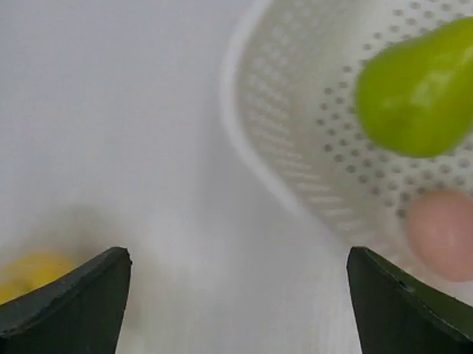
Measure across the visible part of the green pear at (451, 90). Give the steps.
Physical span ~ 6.2 cm
Edges: (422, 35), (472, 127)
Apparent span = sqrt((472 - 422)**2 + (127 - 35)**2) = 105 px
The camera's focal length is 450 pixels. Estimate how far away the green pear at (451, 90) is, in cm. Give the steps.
Distance from the camera = focal length * physical span / apparent span = 450 * 6.2 / 105 = 26.6 cm
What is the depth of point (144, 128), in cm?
39.9
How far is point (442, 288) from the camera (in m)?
0.295
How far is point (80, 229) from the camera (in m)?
0.415
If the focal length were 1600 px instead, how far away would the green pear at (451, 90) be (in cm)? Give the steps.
Distance from the camera = focal length * physical span / apparent span = 1600 * 6.2 / 105 = 94.5 cm
